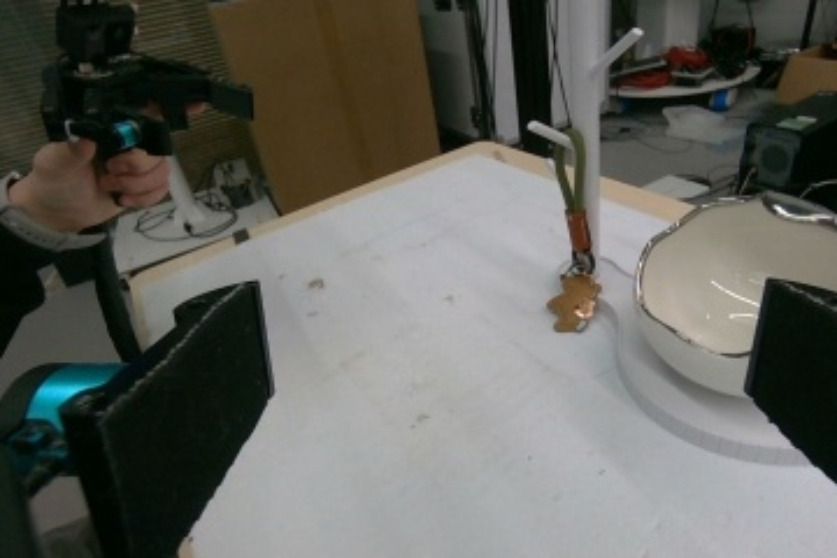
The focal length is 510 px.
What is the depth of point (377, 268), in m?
0.552
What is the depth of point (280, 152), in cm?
180.4
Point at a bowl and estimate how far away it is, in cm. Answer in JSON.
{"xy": [749, 238], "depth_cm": 34.2}
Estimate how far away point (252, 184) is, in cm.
221.7
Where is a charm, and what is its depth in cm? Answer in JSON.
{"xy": [570, 305], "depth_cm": 42.5}
